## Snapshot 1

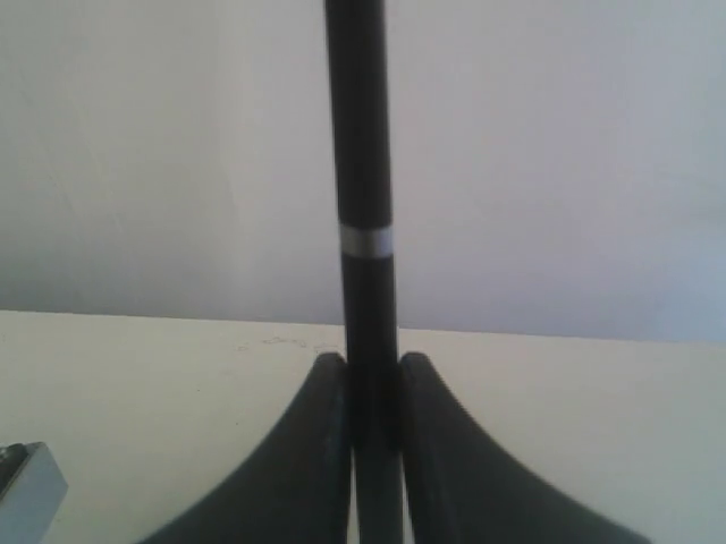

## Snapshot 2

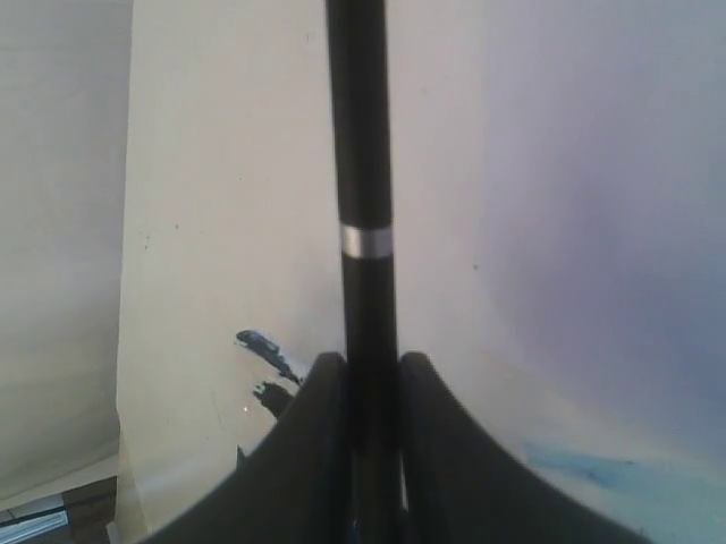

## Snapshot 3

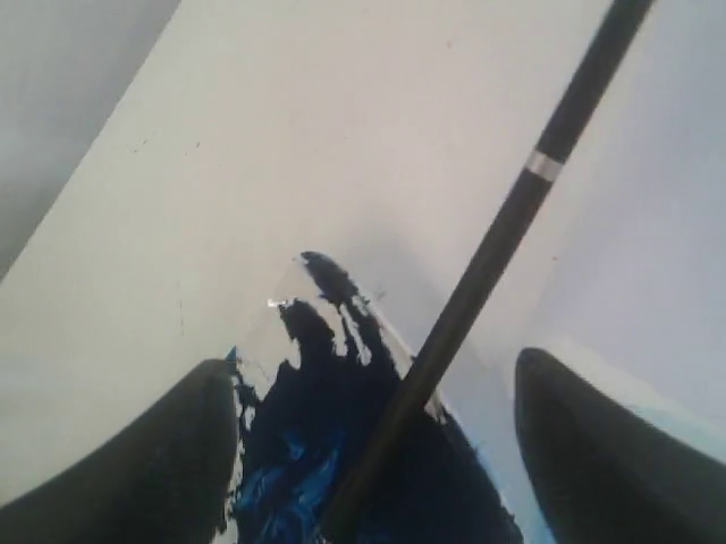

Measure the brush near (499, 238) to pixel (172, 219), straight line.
They're about 330 millimetres apart.
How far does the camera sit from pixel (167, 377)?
It's roughly 441 millimetres from the lens.
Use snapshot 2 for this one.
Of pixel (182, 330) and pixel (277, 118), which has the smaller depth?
Pixel (277, 118) is nearer the lens.
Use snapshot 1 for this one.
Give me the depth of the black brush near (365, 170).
That's 92 millimetres.
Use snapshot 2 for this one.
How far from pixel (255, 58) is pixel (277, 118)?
31 millimetres or so.
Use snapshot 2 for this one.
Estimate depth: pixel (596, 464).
Its depth is about 120 millimetres.
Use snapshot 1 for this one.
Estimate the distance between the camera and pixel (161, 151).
Somewhere near 565 millimetres.
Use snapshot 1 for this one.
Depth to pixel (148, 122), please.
That's 552 millimetres.
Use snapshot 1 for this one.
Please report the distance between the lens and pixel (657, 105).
Estimated at 453 millimetres.
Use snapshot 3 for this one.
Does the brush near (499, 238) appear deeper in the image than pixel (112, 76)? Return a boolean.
False
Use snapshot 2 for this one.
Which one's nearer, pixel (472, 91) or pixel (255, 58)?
Pixel (472, 91).
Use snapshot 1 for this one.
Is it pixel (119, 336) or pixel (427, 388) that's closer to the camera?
Pixel (427, 388) is closer to the camera.
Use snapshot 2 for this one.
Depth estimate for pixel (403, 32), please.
Its depth is about 152 millimetres.
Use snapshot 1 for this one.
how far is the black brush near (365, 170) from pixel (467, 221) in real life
Looks like 450 millimetres.
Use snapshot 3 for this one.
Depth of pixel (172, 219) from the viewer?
The camera is 466 millimetres from pixel (172, 219).
